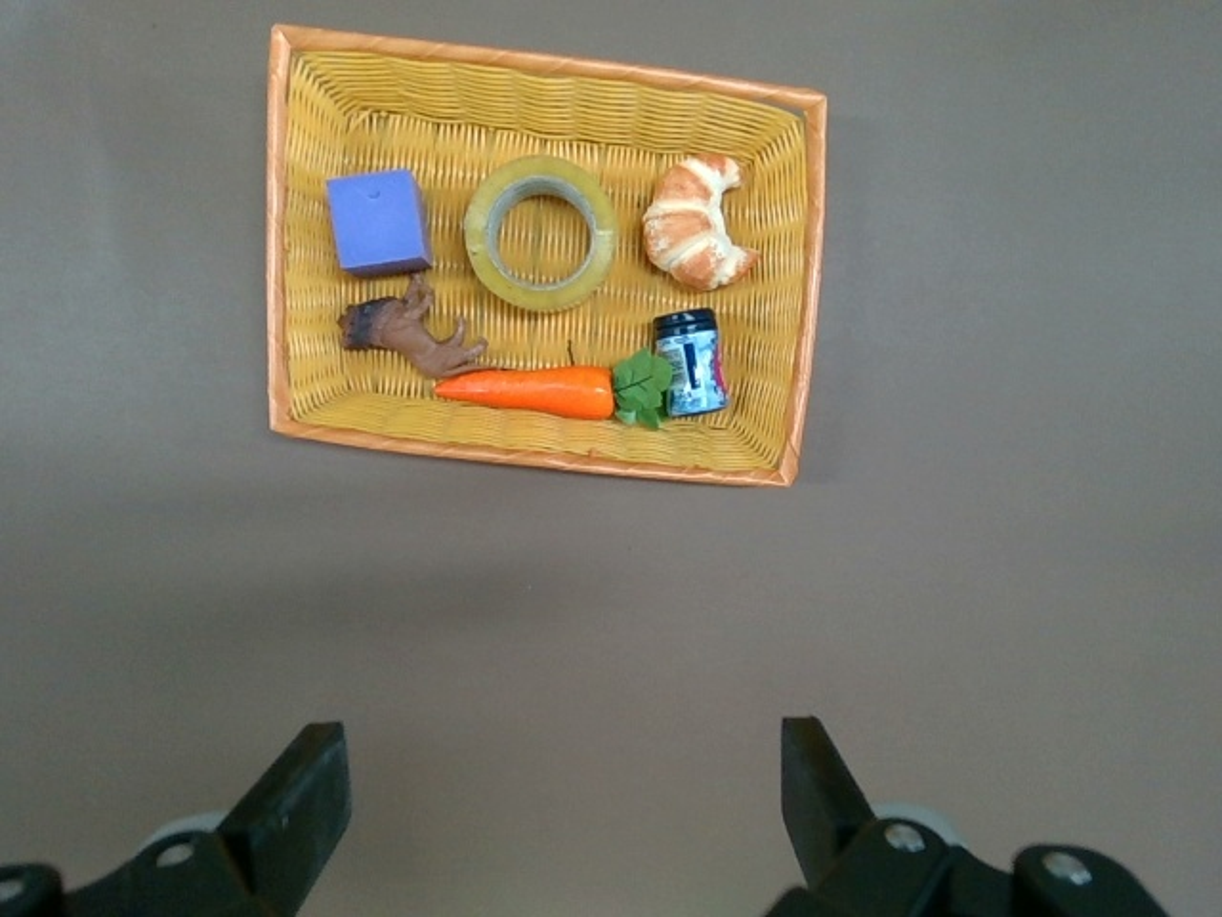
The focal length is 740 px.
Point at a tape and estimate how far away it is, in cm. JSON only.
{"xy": [537, 176], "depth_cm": 54.1}
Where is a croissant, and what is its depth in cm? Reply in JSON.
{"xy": [690, 243], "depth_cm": 55.2}
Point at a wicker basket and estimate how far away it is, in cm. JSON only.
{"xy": [358, 104], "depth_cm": 55.5}
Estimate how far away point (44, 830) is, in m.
0.623
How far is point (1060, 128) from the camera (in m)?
0.596
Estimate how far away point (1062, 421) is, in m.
0.623
